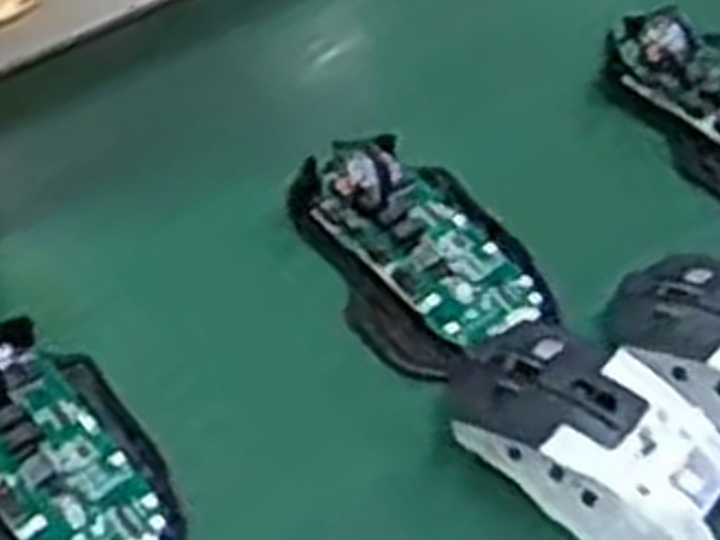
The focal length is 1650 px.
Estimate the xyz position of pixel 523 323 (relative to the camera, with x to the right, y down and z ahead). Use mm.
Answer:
(58, 19, 589)

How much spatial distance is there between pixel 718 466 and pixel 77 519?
212mm

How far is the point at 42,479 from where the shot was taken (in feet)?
1.75

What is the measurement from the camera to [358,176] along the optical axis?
0.61 metres

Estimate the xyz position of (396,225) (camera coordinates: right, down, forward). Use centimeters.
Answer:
(1.3, -1.7, 61.6)

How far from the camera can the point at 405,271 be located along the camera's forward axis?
608mm

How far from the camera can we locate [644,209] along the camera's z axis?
667mm

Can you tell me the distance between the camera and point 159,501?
0.54m

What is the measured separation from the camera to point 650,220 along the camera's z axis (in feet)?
2.17

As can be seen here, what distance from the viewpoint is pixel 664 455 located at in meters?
0.54

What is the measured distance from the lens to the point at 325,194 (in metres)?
0.62

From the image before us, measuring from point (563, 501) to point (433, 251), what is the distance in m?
0.11

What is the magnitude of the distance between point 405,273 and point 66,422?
138 mm

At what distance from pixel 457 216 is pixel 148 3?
0.17 metres

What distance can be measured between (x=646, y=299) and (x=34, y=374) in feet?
0.72

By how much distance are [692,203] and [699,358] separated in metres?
0.10

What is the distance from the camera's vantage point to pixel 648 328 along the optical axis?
592 mm

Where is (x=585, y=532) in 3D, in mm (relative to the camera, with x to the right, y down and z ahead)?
(74, 86, 548)
